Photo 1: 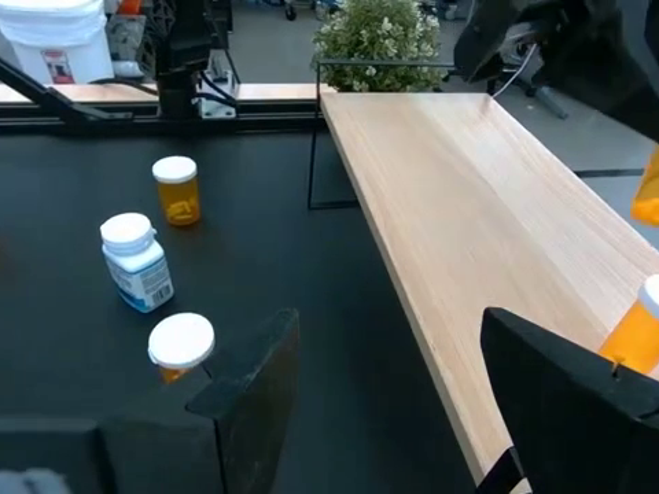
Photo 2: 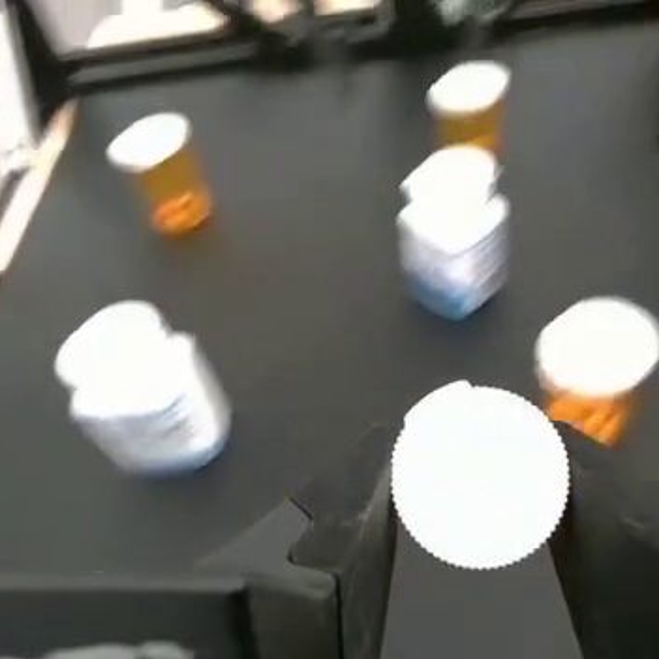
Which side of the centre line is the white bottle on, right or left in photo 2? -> right
